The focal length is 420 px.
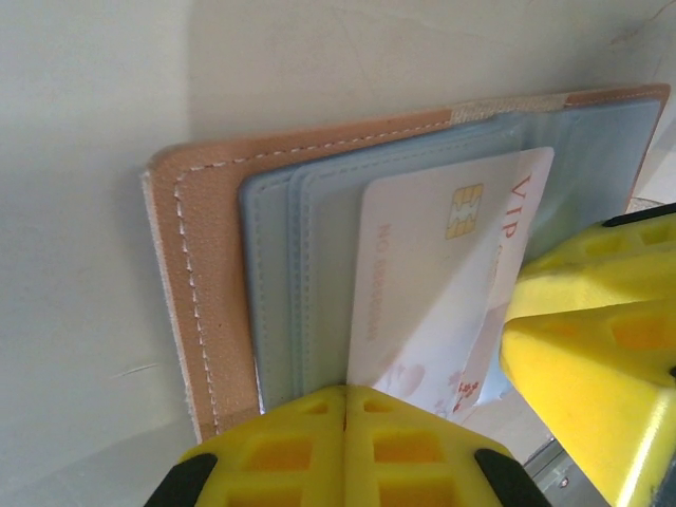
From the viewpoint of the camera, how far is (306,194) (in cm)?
6.6

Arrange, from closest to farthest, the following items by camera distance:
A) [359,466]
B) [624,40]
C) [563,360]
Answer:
[359,466] → [563,360] → [624,40]

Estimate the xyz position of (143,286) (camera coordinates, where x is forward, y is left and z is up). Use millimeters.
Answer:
(64, 30, -5)

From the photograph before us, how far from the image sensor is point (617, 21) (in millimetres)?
109

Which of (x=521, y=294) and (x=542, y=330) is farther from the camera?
(x=521, y=294)

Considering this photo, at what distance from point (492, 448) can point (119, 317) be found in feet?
0.203

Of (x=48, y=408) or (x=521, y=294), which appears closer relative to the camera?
(x=48, y=408)

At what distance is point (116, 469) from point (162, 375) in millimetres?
21

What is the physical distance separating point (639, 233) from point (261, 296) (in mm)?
104

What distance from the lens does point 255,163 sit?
6.2 cm

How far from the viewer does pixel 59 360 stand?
0.062 m

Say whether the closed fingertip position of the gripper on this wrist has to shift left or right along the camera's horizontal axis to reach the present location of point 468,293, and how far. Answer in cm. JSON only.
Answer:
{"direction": "right", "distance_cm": 3.1}

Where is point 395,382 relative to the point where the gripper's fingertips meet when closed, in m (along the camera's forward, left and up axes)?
(0.008, -0.012, 0.003)

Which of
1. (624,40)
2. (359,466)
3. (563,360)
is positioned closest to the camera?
(359,466)

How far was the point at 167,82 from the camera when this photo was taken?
5.5cm

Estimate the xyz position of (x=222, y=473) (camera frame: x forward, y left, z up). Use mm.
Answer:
(59, 17, -31)

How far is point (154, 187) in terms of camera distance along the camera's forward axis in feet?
0.182

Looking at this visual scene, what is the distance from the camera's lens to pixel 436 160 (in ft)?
0.258

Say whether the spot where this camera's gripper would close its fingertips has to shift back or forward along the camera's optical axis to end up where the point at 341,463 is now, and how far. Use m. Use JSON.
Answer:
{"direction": "back", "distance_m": 0.033}

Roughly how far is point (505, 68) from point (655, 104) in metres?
0.067

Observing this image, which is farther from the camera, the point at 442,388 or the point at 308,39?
the point at 442,388

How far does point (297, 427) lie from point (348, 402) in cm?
1.3

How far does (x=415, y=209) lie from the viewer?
0.080 meters

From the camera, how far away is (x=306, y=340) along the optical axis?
8.0 cm

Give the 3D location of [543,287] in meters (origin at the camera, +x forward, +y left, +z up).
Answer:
(0.113, -0.056, -0.010)

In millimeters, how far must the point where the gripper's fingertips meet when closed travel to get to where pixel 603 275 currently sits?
74
